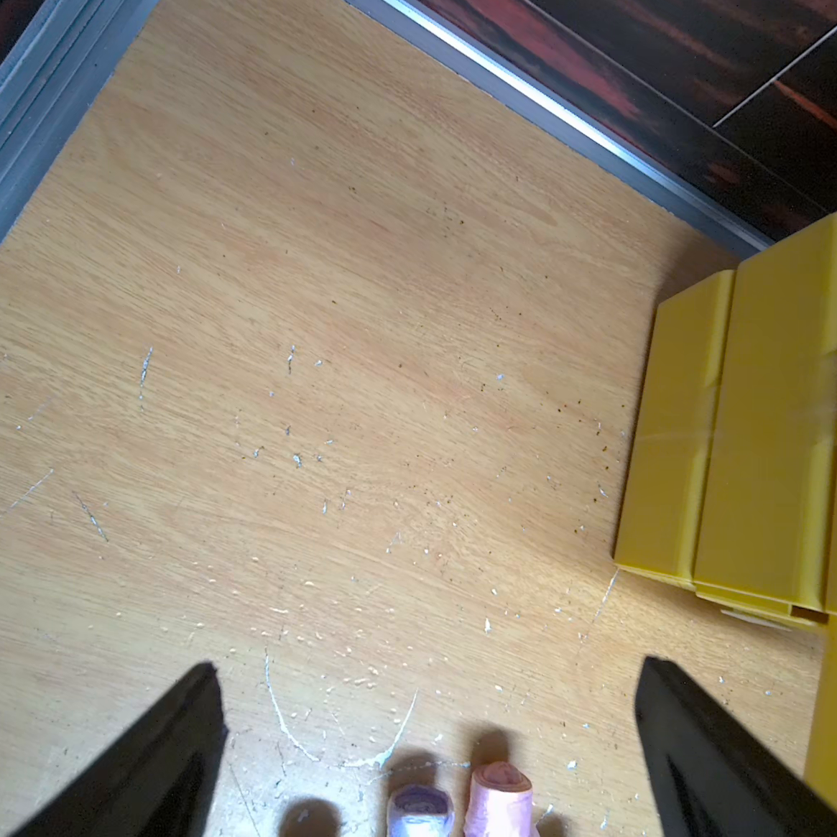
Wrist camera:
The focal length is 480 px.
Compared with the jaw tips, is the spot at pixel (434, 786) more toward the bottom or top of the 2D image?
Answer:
bottom
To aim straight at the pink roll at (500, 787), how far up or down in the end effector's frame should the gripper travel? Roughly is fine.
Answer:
down 9in
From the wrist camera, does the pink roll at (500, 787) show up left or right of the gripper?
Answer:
right
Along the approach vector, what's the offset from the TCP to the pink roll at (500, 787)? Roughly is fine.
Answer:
4in
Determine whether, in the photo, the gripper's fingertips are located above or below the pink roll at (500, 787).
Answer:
above
